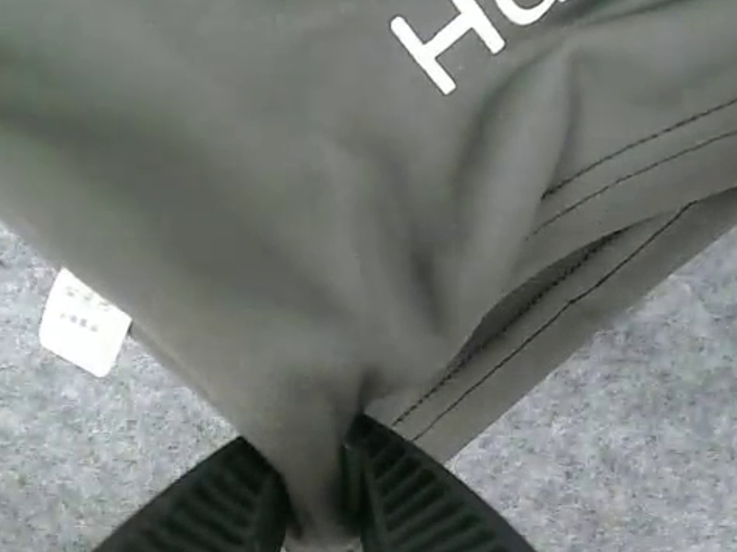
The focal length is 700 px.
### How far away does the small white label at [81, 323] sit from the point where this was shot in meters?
About 0.179 m

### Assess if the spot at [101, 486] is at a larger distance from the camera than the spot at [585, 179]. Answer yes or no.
Yes

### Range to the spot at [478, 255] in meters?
About 0.155 m

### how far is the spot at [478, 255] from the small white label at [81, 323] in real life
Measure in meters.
About 0.102 m

